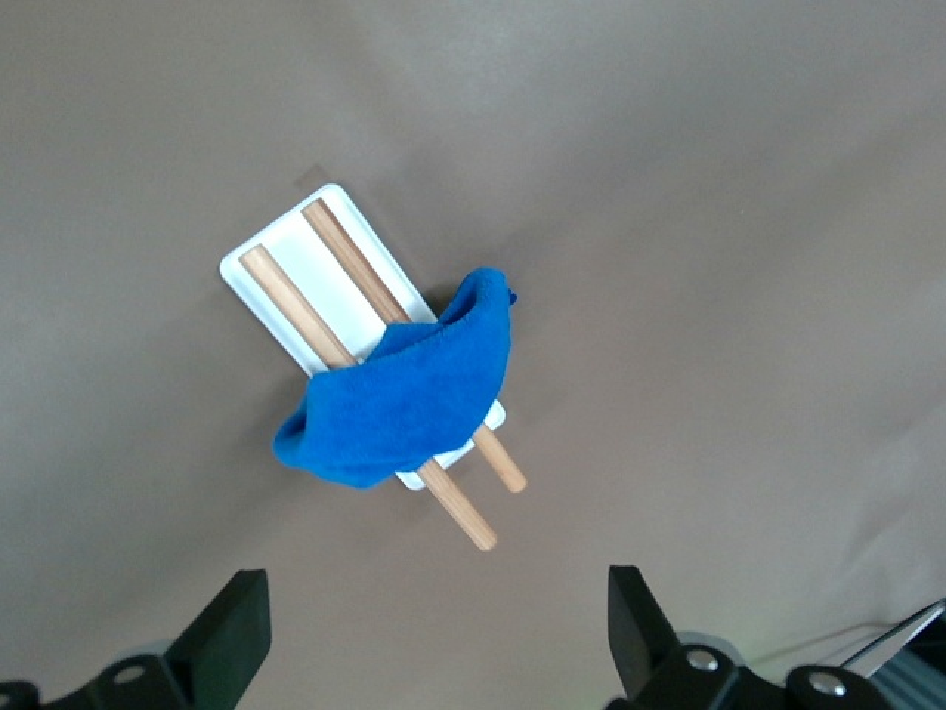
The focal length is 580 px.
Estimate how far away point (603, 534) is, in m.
0.574
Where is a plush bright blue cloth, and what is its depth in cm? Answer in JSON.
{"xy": [373, 420], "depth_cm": 30.3}
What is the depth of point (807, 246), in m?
0.570
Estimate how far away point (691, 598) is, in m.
0.635
